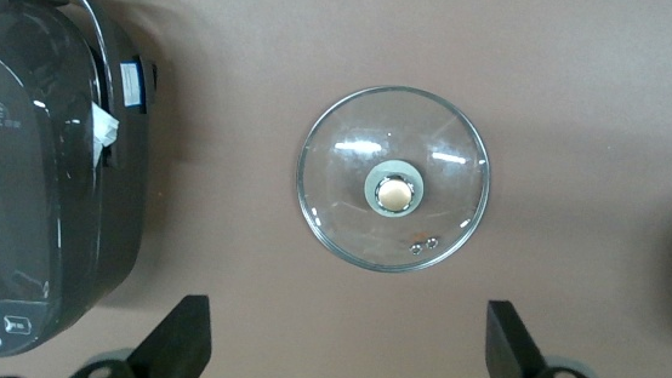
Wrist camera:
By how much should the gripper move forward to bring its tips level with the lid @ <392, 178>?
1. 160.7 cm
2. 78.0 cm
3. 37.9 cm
3
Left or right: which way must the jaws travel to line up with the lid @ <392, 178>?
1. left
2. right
2
